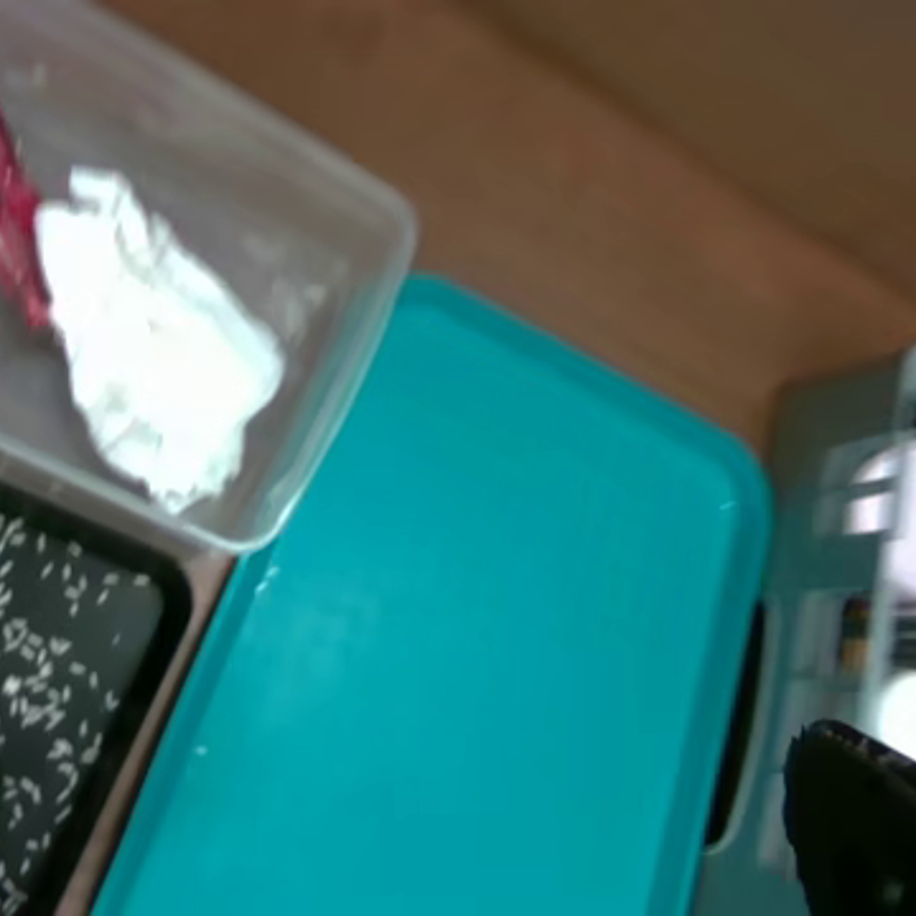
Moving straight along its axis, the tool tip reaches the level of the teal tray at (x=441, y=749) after 26.0 cm.
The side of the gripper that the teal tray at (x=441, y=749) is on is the right.
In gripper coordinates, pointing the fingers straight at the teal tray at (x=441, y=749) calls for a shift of 2.3 cm to the right and 26.3 cm down.
